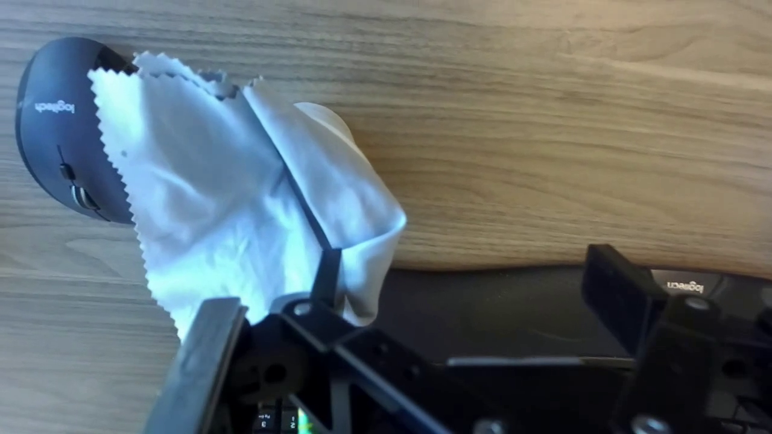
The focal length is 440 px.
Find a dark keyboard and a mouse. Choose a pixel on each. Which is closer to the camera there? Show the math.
Dark keyboard: pixel (497, 314), depth ≈ 29.1 cm
Mouse: pixel (63, 135), depth ≈ 22.5 cm
Compare the depths: 22.5 < 29.1
Answer: mouse
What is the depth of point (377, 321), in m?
0.290
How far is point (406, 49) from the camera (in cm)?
25.0
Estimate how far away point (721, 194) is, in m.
0.281
